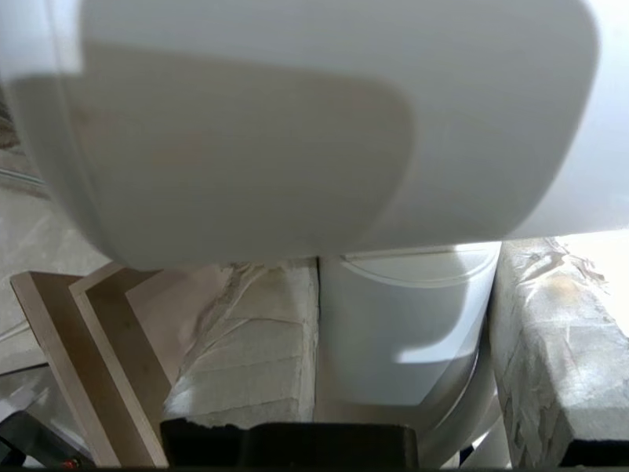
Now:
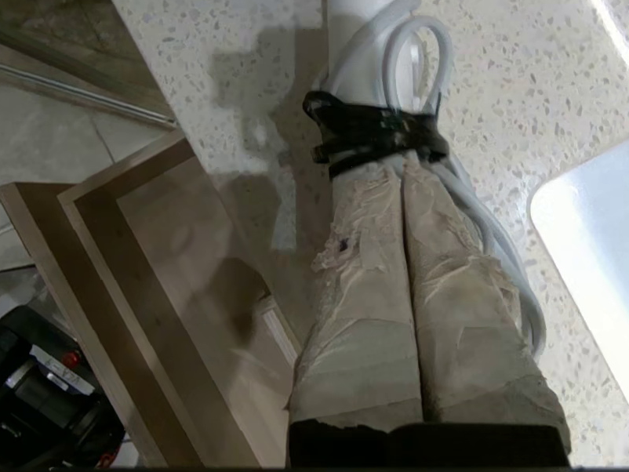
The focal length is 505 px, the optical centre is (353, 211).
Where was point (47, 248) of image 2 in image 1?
[57, 338]
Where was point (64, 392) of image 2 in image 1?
out of view
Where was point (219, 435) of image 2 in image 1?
out of view
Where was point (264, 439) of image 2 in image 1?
out of view
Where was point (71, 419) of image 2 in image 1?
out of view
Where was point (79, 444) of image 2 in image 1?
out of view
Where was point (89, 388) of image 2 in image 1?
out of view
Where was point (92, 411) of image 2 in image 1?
out of view
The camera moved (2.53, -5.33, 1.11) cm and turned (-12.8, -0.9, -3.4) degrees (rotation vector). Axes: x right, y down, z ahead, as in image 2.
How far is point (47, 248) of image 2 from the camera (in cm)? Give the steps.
Same point in image 1: (57, 338)
Lens distortion: small
Without the rotation = (57, 338) rotated by (12.8, 0.9, 3.4) degrees = (72, 205)
Parallax in y = 205 - 248 = -43 px
Pixels from centre = 205 - 211 = -6 px
Depth = (focal length * move down - pixels from centre * move ahead) / parallax = (505 * (-5.33) - (-6) * 1.11) / (-43) = (-2691.65 - (-6.66)) / (-43) = -2684.99 / (-43) = 62.4 cm
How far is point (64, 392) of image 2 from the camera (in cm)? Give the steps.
Same point in image 1: out of view, so can't triangulate
Depth by eye ≈ 85.9 cm
